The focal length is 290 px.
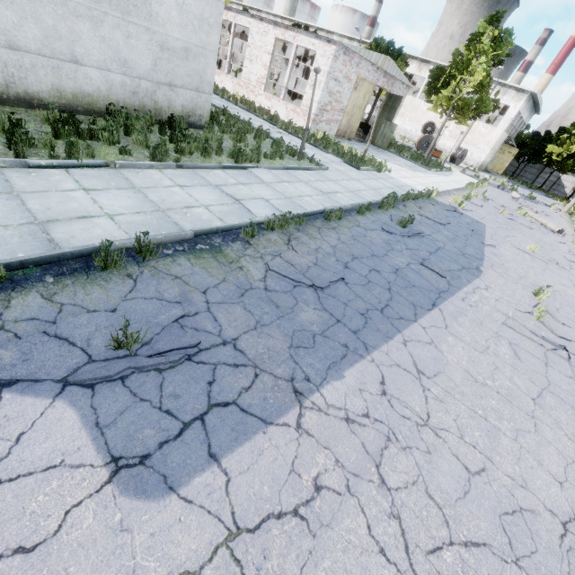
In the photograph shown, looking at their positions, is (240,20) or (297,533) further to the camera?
(240,20)

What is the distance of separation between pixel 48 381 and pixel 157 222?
3436mm

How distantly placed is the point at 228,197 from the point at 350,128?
19755 mm

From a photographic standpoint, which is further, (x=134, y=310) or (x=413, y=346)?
(x=413, y=346)

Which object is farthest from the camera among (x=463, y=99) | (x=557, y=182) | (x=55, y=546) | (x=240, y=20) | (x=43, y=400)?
(x=557, y=182)

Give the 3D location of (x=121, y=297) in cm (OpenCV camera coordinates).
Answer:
(-219, 14, 379)

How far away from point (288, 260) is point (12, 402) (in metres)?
4.37

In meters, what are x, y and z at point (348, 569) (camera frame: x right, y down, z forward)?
(0.50, 2.31, 2.36)

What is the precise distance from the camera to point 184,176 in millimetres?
7496

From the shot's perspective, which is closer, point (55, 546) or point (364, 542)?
point (55, 546)

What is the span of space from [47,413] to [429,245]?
32.2ft

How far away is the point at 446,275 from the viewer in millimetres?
7824

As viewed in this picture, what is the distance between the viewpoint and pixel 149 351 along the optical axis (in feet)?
10.8

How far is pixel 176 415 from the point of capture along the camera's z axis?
2.87 meters

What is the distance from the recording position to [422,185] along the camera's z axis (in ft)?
58.1

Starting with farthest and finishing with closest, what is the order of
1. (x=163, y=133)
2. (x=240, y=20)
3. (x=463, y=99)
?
(x=463, y=99), (x=240, y=20), (x=163, y=133)

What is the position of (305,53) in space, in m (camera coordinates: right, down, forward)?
(1.39, -18.62, 22.88)

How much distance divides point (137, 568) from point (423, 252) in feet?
29.1

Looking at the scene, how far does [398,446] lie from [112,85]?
1170 cm

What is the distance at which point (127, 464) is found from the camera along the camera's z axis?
8.00ft

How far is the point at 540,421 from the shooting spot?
4.45 metres

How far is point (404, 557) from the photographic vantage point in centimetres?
254

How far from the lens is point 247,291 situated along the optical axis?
15.4 feet
